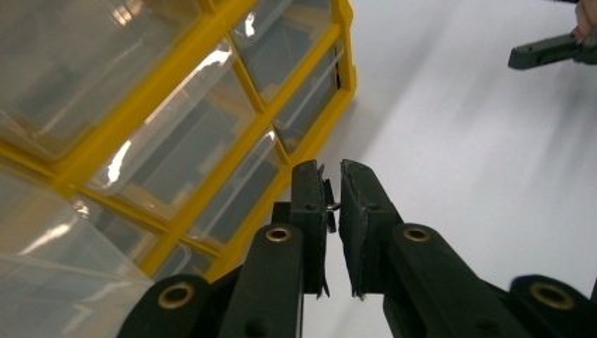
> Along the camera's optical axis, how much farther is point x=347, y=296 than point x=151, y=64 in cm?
Around 13 centimeters deeper.
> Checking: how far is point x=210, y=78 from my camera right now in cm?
I'd say 19 centimeters.
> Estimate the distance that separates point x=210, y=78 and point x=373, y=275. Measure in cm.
Best guess: 16 centimeters.
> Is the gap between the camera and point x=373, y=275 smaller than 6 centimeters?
No
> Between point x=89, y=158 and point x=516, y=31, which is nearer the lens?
That would be point x=89, y=158.
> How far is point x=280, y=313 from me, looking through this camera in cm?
Depth: 5 centimeters.
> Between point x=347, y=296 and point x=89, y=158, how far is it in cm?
About 24 centimeters, straight-line.
